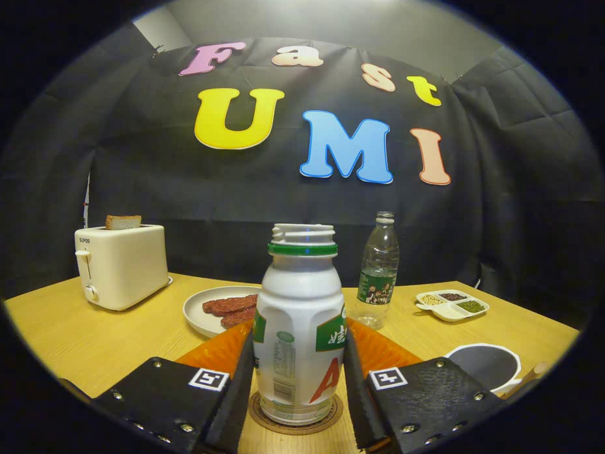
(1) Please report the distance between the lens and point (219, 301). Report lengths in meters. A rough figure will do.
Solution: 0.31
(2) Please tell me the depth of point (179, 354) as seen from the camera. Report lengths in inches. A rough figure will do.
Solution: 7
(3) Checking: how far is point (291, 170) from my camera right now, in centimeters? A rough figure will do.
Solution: 67
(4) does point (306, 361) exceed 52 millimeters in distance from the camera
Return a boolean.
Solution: True
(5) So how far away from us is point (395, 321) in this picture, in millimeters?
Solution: 319
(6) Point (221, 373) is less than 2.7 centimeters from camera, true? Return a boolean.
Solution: False
